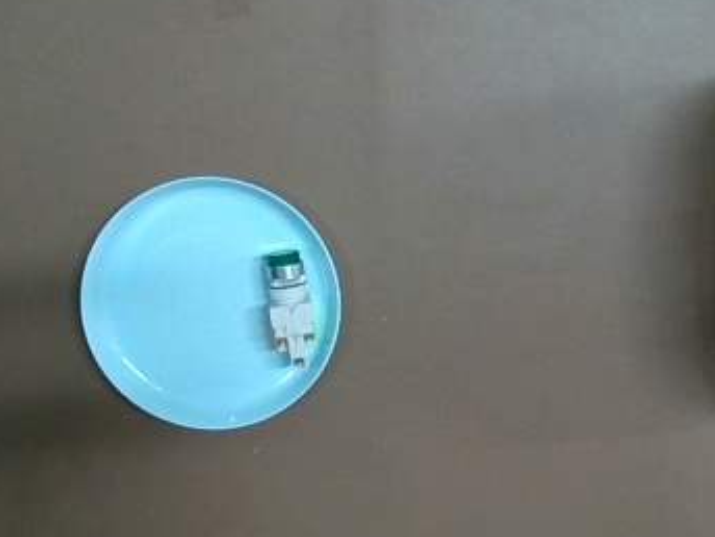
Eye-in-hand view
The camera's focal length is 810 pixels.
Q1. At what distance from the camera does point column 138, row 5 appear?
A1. The distance from the camera to point column 138, row 5 is 54.4 cm.

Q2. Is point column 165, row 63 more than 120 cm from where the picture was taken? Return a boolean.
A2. false

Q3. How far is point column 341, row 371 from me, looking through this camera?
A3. Point column 341, row 371 sits 60.0 cm from the camera.

